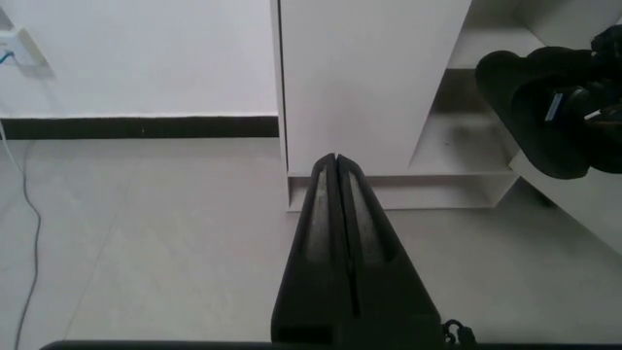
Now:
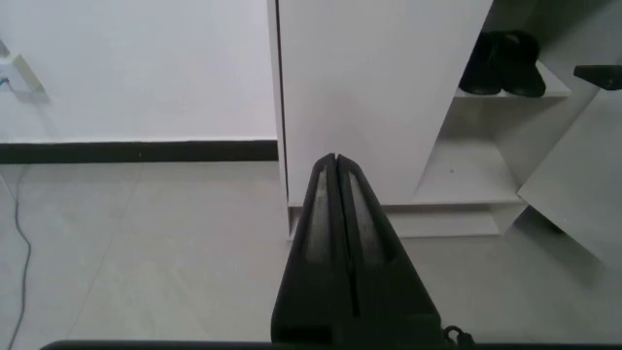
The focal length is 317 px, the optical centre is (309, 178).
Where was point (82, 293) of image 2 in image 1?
[91, 260]
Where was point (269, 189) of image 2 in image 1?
[269, 163]
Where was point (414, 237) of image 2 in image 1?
[409, 209]
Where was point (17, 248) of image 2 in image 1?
[26, 219]
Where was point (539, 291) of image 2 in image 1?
[528, 258]
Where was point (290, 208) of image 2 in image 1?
[289, 178]
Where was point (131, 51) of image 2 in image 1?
[134, 25]
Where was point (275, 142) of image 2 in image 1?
[276, 119]
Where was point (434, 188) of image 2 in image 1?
[429, 160]
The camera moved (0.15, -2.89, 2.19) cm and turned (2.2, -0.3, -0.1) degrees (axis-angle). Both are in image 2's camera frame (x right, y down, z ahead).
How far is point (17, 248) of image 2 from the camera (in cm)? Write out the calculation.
Same point in image 1: (26, 219)
Lens distortion: small
Corrected for the turn = (26, 219) rotated by (-2.2, 0.3, 0.1) degrees = (27, 231)
Disparity in y = 231 - 248 = -17 px
Pixels from centre = 231 - 178 = 53 px
Depth = (focal length × move down - pixels from centre × move ahead) / disparity = (317 × (-2.89) - 53 × 2.19) / (-17) = (-916.13 - 116.07) / (-17) = -1032.2 / (-17) = 60.7 cm
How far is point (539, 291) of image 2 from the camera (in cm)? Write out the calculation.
Same point in image 1: (528, 258)
Lens distortion: small
Corrected for the turn = (528, 258) rotated by (-2.2, 0.3, 0.1) degrees = (533, 272)
Disparity in y = 272 - 291 = -19 px
Pixels from centre = 272 - 178 = 94 px
Depth = (focal length × move down - pixels from centre × move ahead) / disparity = (317 × (-2.89) - 94 × 2.19) / (-19) = (-916.13 - 205.86) / (-19) = -1121.99 / (-19) = 59.1 cm
